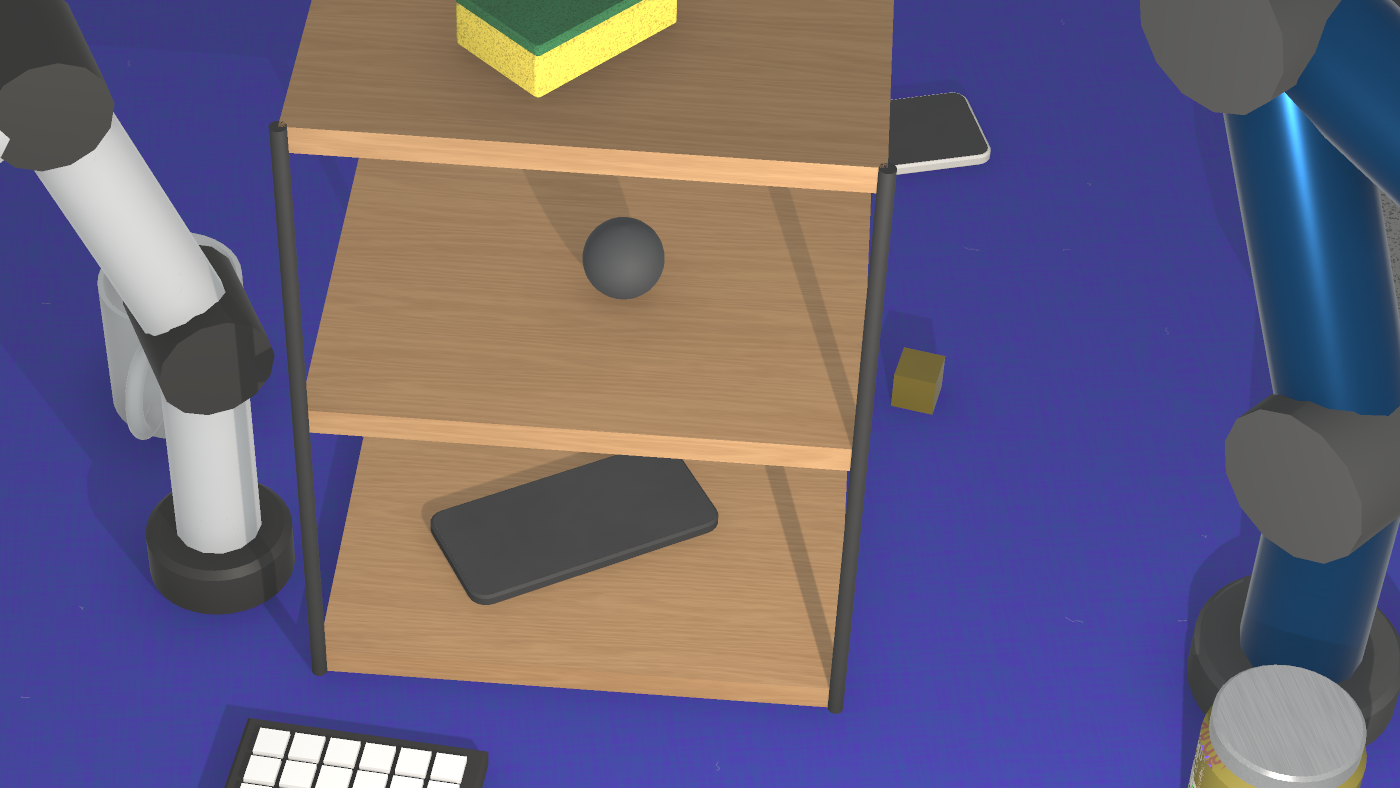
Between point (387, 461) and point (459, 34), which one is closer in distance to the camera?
point (459, 34)

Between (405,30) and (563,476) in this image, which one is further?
(563,476)

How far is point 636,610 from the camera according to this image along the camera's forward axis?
1.697 m

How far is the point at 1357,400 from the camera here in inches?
59.74

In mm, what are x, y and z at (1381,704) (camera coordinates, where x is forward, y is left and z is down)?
(1642, -363, 166)

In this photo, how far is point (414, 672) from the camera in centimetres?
167.4

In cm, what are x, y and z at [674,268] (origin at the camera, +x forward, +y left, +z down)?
(163.1, 1.4, -6.6)

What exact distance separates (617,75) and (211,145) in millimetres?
614

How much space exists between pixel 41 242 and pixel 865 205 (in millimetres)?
562

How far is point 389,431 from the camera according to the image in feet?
5.083

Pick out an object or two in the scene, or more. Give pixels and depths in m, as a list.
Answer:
- phone [571, 524]: 1.732 m
- ball [623, 258]: 1.582 m

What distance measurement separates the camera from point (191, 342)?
156.7 centimetres

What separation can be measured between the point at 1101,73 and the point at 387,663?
2.328ft

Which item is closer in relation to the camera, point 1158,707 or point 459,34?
point 459,34

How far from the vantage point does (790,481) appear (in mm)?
1774

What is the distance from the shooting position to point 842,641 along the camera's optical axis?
162.8cm

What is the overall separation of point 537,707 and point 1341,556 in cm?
43.6

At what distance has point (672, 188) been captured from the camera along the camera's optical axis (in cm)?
167.9
